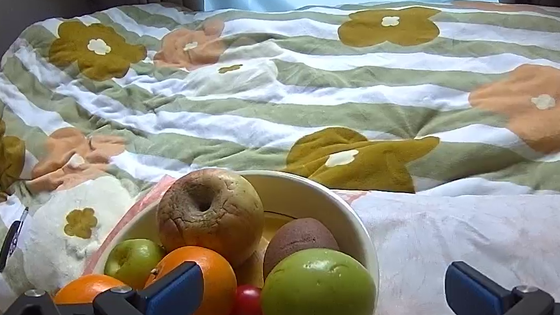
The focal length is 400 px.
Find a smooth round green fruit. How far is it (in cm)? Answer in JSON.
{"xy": [317, 295], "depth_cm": 17.2}
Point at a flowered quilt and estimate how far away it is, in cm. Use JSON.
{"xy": [462, 96], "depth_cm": 73.0}
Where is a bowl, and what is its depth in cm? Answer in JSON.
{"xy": [288, 197], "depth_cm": 28.8}
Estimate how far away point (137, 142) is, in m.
0.813
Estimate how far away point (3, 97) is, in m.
0.799
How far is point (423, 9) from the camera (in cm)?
100.7
